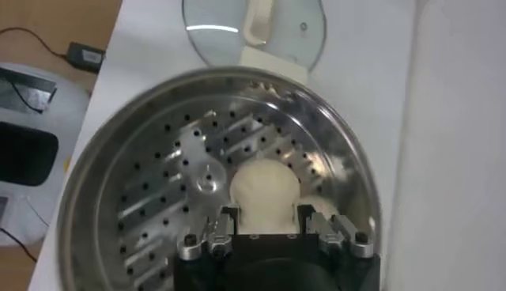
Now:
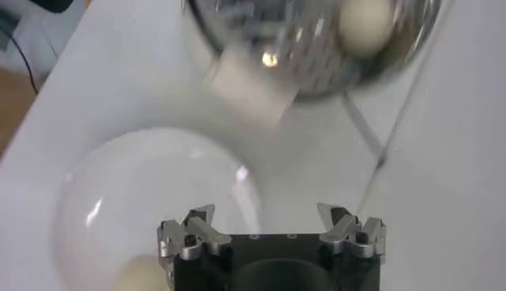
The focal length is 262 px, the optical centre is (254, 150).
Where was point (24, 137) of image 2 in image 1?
out of view
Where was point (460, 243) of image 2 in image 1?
out of view
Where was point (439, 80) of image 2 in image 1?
[418, 190]
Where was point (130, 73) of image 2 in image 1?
out of view
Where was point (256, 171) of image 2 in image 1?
out of view
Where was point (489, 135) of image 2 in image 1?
[492, 281]
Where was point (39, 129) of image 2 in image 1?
out of view
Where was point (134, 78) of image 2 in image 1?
out of view
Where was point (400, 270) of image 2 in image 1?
out of view
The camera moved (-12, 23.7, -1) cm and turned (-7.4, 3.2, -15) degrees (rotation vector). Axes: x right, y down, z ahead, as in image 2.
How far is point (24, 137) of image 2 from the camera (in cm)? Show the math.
Same point in image 1: out of view, so can't triangulate
Depth ≈ 36.8 cm
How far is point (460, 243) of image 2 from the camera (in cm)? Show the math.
Same point in image 1: out of view, so can't triangulate
Depth ≈ 37.7 cm
